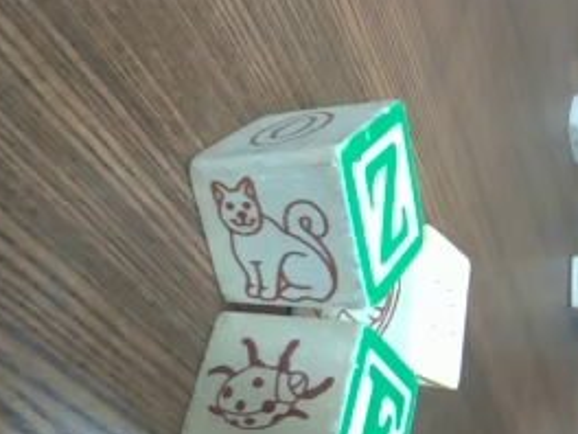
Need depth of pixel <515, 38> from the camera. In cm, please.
33.4 cm.

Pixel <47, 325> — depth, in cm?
10.0 cm.

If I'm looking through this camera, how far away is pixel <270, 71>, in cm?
15.6 cm.

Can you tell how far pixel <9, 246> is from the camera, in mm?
95 mm.

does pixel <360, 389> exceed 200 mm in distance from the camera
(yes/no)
No.

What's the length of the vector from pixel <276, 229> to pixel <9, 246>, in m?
0.047 m.

